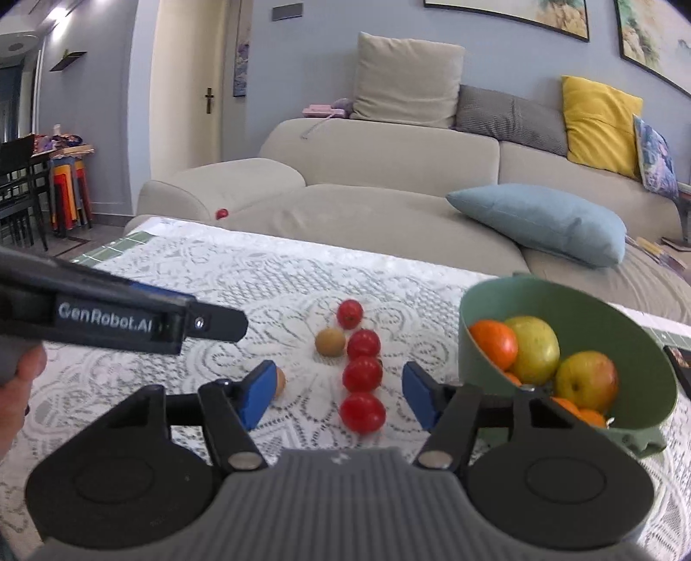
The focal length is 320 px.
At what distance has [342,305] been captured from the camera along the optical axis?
33.3cm

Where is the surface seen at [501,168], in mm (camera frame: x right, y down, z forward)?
(604, -465, 1054)

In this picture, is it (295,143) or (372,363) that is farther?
(295,143)

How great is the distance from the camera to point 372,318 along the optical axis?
1.170 ft

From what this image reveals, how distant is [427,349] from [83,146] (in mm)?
2754

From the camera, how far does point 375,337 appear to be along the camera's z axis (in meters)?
0.282

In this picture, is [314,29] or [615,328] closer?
[615,328]

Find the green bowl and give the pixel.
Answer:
[648, 389]

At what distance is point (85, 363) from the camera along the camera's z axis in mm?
241

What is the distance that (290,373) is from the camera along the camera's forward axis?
0.269 m

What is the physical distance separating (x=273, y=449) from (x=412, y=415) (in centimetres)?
10.7

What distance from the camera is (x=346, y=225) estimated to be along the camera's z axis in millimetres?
666

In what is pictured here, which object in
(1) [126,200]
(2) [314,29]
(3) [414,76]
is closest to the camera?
(3) [414,76]

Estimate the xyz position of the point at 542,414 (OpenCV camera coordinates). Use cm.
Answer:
(5.5, 3.4, 7.1)

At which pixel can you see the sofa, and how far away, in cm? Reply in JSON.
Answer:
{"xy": [389, 207], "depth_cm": 78.6}

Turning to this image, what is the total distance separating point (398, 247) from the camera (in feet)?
1.906

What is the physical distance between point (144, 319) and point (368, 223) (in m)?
0.616

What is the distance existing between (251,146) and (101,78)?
1615 millimetres

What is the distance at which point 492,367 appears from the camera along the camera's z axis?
6.36 inches
